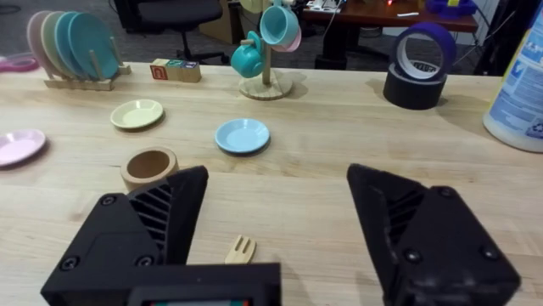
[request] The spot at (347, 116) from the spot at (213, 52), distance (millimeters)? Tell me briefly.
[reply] Measured point to point, the spot at (347, 116) and the spot at (213, 52) are 2268 mm apart.
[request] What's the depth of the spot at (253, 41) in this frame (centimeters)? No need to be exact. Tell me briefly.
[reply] From the lens, the spot at (253, 41) is about 51 cm away.
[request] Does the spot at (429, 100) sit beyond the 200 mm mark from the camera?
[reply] yes
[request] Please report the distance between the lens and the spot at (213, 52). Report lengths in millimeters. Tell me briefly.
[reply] From the viewpoint of this photo, the spot at (213, 52) is 2556 mm away.
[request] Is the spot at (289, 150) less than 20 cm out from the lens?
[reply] no
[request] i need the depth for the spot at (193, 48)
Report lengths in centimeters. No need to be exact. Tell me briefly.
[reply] The spot at (193, 48) has a depth from the camera of 281 cm.
